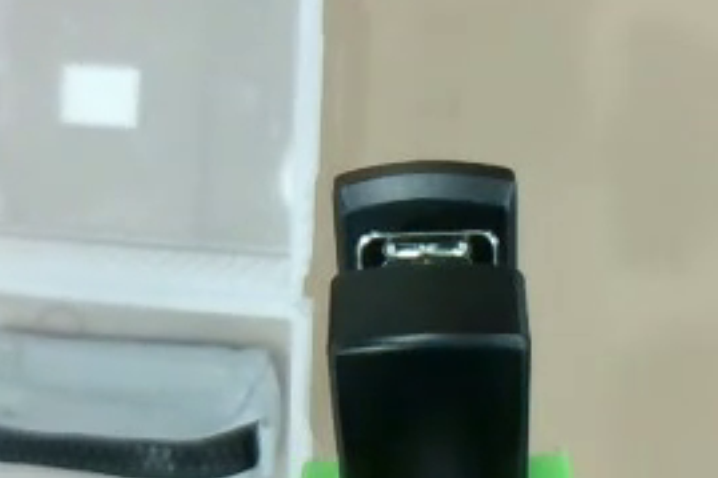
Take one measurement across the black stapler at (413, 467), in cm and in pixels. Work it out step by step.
Physical size ≈ 2.4 cm
Edge pixels: (340, 469), (527, 464)
Size in pixels = √((527 - 340)² + (469 - 464)²) = 187 px
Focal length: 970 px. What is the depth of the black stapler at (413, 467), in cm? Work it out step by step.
Distance = focal length × physical size / size in pixels = 970 × 2.4 / 187 = 12.4 cm
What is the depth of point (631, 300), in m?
0.56
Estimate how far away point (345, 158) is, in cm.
55.9
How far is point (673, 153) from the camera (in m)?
0.54
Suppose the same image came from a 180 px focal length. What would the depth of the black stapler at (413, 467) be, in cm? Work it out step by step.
Distance = focal length × physical size / size in pixels = 180 × 2.4 / 187 = 2.3 cm
